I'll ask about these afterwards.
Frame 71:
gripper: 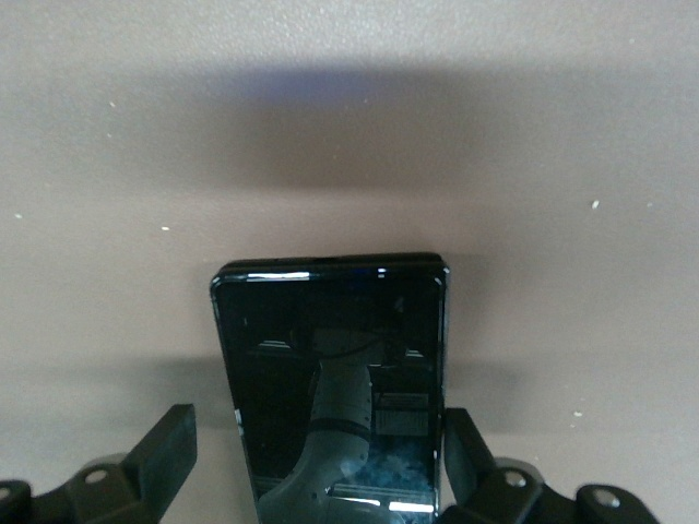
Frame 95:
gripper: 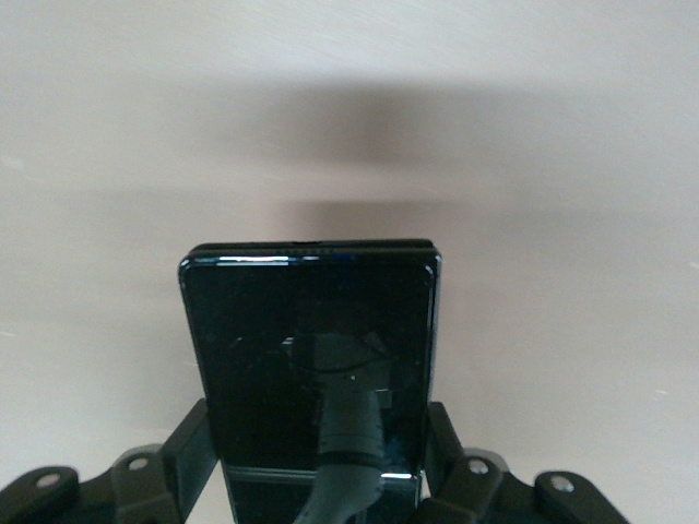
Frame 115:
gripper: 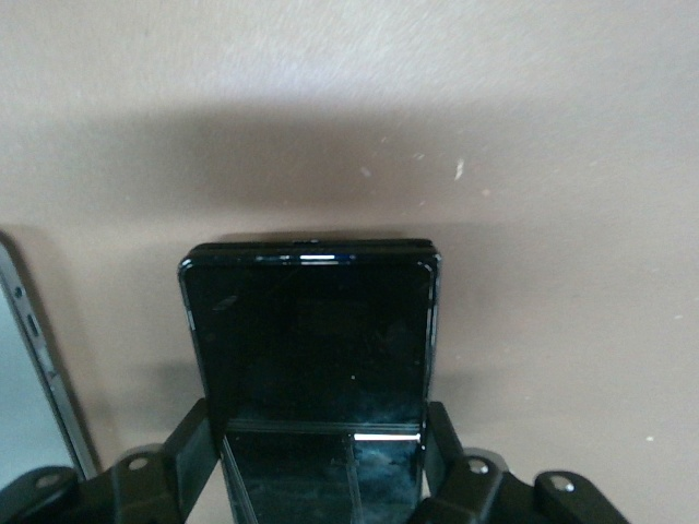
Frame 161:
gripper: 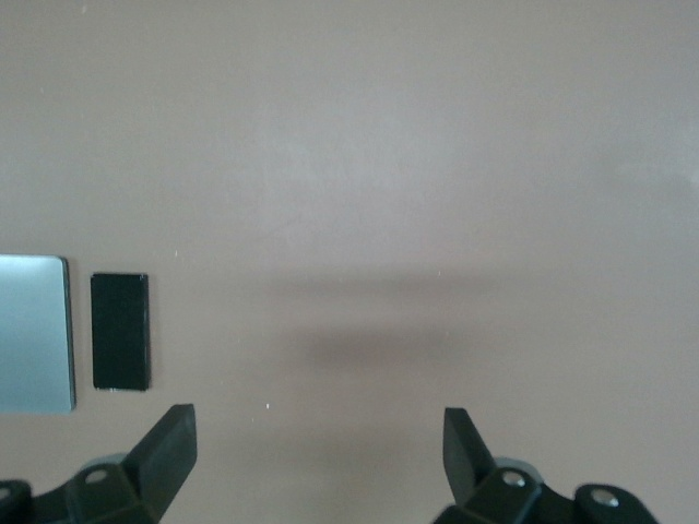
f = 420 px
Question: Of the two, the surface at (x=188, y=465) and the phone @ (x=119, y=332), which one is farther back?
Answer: phone @ (x=119, y=332)

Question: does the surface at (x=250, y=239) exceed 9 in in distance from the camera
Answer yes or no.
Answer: yes

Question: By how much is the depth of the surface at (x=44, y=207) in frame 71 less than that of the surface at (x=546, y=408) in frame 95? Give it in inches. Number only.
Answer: 4.8

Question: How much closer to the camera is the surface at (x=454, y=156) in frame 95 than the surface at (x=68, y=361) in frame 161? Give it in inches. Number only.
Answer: 14.3

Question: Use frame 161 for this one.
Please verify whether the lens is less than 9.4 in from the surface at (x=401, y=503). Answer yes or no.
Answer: no

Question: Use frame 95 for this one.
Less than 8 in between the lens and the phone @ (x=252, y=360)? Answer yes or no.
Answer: yes

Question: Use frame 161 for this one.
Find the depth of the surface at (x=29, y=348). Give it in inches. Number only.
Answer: 21.7

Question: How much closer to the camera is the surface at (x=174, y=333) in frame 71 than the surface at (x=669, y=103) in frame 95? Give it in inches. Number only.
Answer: 1.3

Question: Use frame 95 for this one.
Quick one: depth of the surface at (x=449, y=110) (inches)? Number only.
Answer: 7.2

